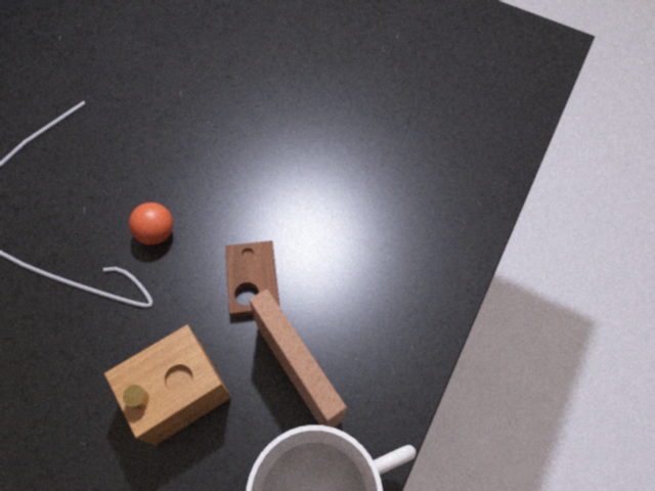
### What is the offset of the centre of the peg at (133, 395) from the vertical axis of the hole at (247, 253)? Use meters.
0.16 metres

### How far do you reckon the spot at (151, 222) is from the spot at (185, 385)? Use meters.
0.16 metres

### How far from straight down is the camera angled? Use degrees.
25 degrees

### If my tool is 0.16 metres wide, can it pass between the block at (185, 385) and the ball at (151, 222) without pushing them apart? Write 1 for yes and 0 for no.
0

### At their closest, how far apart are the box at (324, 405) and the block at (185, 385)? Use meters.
0.05 metres

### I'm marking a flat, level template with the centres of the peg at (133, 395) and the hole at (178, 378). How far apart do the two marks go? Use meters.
0.03 metres

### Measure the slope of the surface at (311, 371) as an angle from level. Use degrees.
0 degrees

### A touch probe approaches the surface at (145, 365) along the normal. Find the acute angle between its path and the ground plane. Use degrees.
90 degrees

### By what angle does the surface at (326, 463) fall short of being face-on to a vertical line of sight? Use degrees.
0 degrees

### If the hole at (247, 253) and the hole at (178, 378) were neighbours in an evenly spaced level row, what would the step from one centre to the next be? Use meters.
0.13 metres

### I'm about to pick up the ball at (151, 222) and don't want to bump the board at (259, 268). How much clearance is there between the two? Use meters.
0.05 metres

